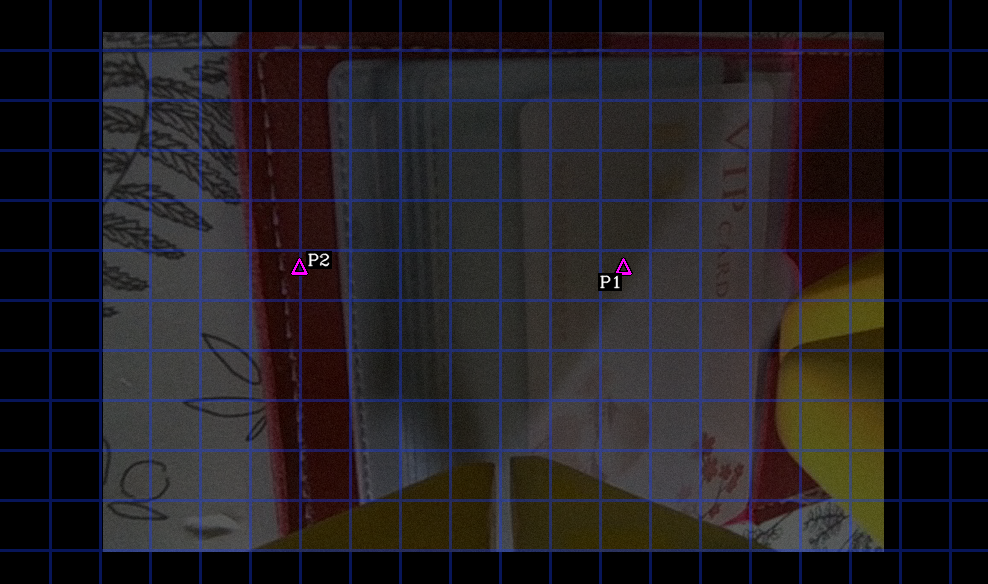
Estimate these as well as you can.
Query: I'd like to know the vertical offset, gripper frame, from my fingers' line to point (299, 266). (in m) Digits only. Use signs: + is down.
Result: -0.032
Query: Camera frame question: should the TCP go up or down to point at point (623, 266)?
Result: up
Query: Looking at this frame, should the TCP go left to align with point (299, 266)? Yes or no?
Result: Yes.
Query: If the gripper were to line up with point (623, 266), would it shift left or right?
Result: right
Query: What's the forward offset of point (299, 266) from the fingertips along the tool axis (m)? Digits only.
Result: 0.007
